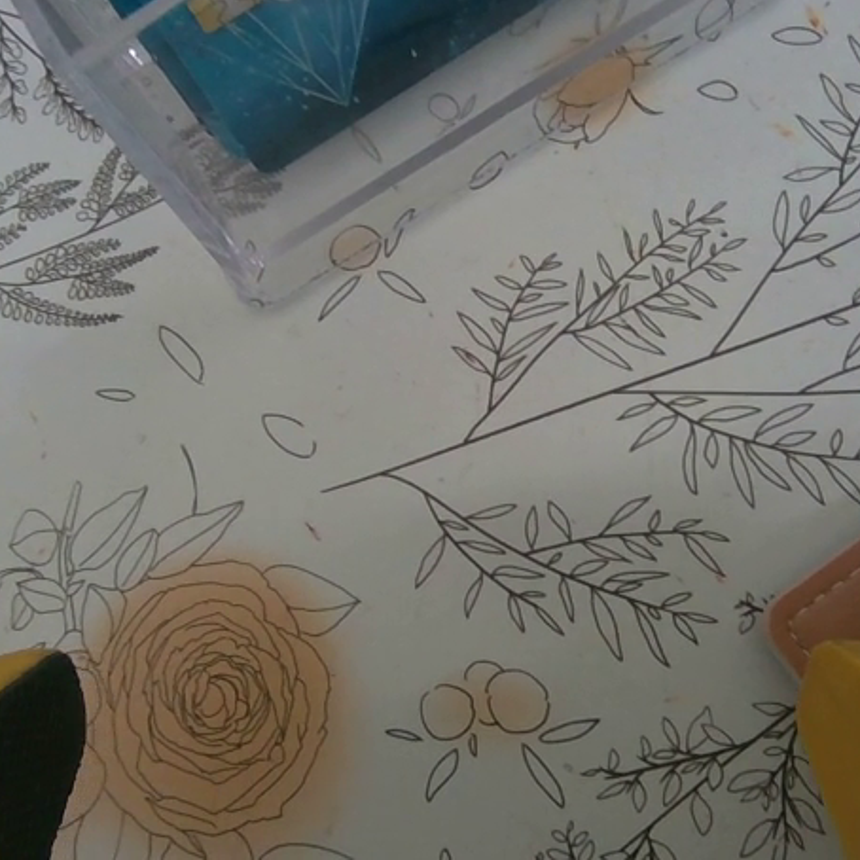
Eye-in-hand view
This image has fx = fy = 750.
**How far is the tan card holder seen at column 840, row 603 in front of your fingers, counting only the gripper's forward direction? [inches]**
0.5 inches.

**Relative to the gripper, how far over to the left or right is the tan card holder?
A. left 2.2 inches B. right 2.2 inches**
B

